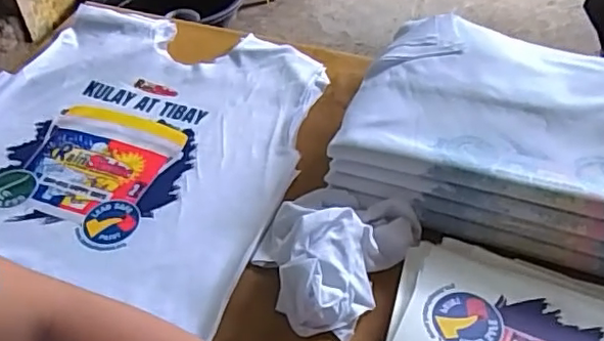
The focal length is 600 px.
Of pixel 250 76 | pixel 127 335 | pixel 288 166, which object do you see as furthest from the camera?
pixel 250 76

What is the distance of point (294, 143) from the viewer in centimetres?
90.6

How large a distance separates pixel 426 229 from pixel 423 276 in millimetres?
83

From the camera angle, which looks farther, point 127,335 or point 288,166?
point 288,166

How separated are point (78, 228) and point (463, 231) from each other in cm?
50.0

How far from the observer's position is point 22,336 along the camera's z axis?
34.9 cm

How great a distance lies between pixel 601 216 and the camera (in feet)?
2.376

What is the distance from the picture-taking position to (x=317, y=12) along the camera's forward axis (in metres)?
2.780

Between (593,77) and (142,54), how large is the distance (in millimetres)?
719

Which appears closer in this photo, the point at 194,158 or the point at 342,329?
the point at 342,329

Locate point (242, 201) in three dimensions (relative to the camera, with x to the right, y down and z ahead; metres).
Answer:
(-0.082, 0.041, 0.828)

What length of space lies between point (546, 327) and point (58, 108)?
0.763 m

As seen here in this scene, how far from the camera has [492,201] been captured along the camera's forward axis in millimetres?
759

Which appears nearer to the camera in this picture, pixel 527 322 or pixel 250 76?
pixel 527 322

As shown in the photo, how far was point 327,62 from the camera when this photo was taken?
104.8 centimetres

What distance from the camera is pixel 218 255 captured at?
0.763m

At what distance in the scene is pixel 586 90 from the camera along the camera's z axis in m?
0.862

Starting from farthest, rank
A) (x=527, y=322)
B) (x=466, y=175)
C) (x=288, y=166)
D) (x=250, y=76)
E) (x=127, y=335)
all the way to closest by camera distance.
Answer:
(x=250, y=76), (x=288, y=166), (x=466, y=175), (x=527, y=322), (x=127, y=335)

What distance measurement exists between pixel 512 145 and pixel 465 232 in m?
0.132

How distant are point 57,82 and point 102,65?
7.8 cm

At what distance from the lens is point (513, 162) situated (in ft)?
2.558

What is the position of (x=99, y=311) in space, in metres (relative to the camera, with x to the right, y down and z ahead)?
(-0.129, 0.089, 0.384)

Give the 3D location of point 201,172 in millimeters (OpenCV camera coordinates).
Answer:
(-147, 2, 876)
